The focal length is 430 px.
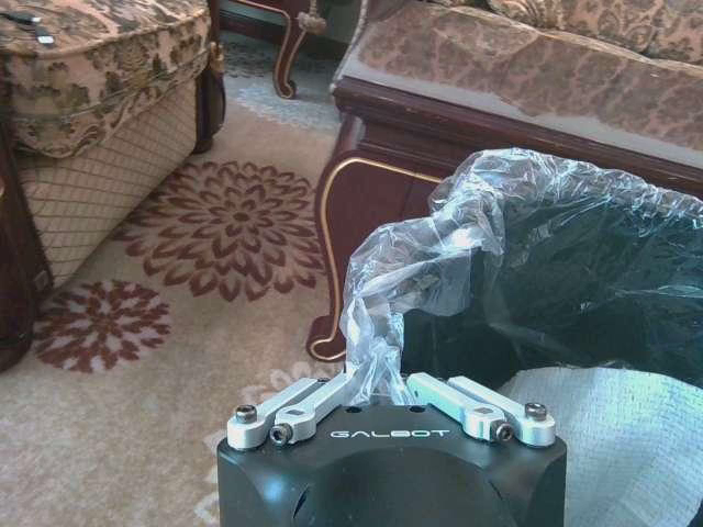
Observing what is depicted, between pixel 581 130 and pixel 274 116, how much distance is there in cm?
124.8

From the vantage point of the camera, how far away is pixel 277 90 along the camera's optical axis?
1.710 m

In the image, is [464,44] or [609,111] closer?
[609,111]

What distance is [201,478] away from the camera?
59.9 centimetres

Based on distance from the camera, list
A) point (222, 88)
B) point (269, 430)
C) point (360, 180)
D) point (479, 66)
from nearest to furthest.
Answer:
point (269, 430) → point (360, 180) → point (479, 66) → point (222, 88)

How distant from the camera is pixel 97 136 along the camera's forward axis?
64.4 cm

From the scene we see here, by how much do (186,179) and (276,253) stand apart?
35.9 cm

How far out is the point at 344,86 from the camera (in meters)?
0.452

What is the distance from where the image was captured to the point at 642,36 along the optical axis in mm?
1812

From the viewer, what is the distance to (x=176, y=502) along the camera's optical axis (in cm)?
57.0

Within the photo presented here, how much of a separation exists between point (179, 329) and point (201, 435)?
20.9cm

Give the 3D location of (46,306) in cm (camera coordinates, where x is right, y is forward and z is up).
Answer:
(-53.4, 74.6, -6.3)

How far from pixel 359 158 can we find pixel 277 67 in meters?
1.319

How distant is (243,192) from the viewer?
3.728 feet

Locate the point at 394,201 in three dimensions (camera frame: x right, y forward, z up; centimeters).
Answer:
(5.5, 56.3, 9.0)

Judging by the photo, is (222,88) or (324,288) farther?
(222,88)

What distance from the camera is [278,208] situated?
3.674 ft
